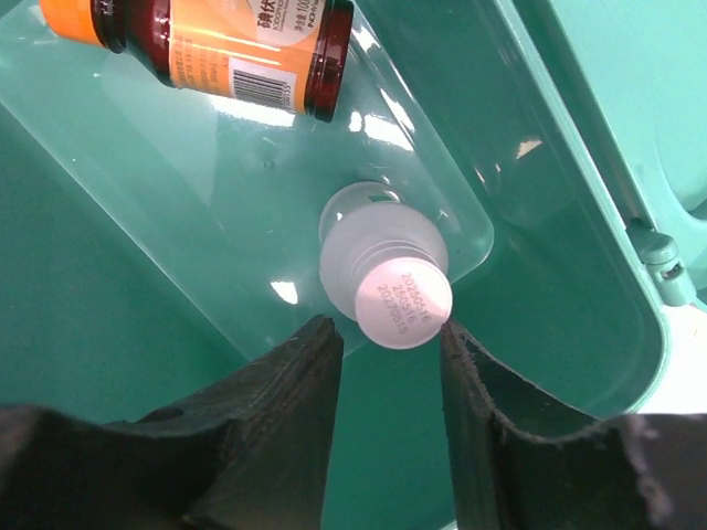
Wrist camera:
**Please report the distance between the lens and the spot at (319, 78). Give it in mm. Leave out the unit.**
170

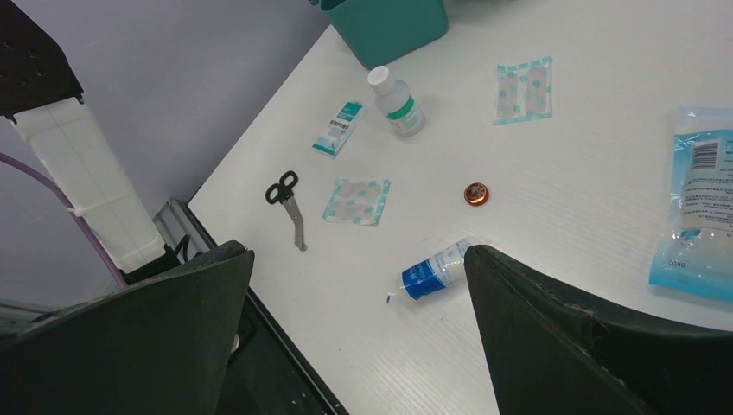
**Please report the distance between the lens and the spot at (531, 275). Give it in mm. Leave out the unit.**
106

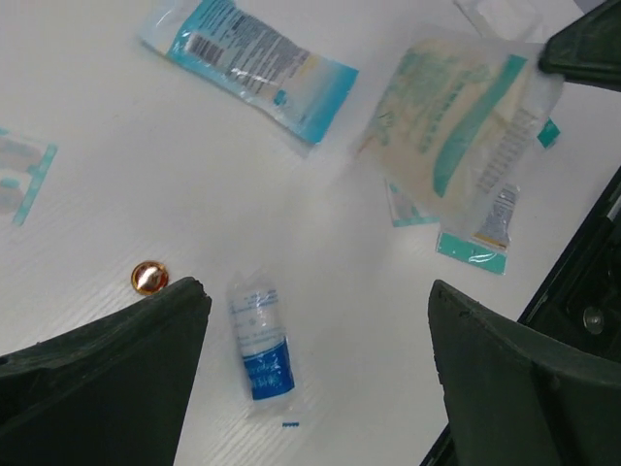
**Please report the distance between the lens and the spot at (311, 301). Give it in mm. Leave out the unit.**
354

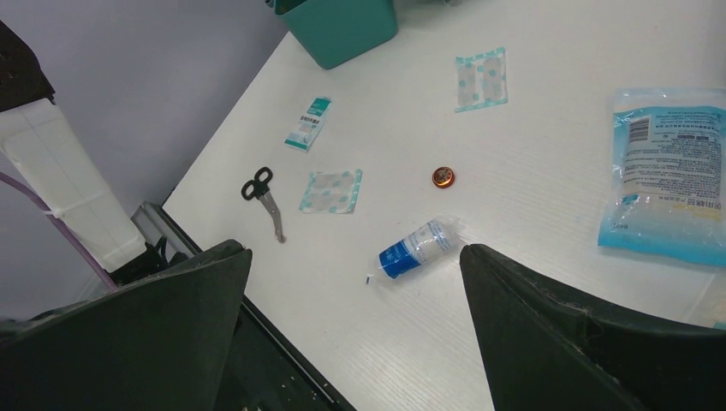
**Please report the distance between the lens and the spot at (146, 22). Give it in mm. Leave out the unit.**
609

